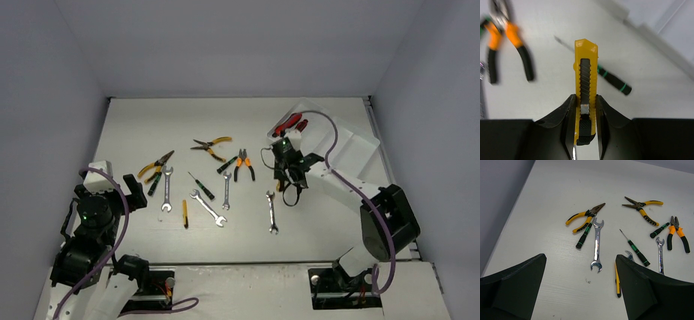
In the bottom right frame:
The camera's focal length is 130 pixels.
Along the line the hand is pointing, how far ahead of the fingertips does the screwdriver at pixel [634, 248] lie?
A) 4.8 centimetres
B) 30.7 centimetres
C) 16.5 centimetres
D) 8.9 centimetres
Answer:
C) 16.5 centimetres
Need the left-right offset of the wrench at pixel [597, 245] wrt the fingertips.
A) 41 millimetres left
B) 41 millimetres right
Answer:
B) 41 millimetres right
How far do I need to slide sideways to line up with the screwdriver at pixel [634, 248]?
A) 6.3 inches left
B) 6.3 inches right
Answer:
B) 6.3 inches right
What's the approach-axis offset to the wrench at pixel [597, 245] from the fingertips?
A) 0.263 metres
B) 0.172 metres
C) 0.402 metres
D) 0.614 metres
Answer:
B) 0.172 metres
